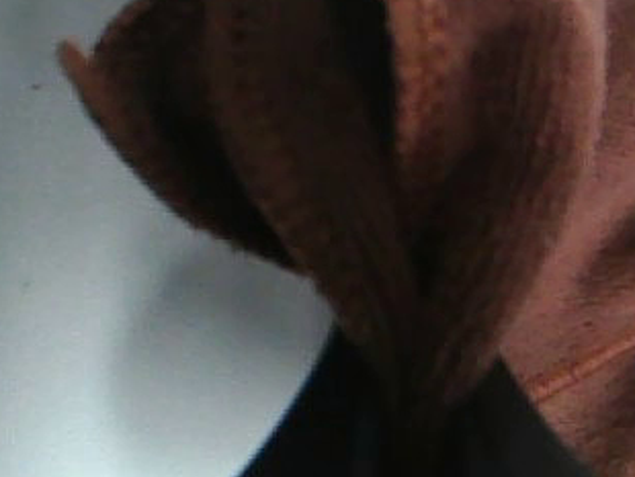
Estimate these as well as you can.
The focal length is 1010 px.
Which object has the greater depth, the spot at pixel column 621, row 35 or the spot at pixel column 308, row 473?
spot at pixel column 621, row 35
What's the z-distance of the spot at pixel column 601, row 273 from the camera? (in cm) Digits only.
19.3
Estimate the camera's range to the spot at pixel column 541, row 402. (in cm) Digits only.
20.0
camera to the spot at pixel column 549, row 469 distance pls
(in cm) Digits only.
8.5
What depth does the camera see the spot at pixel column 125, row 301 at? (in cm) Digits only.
17.0
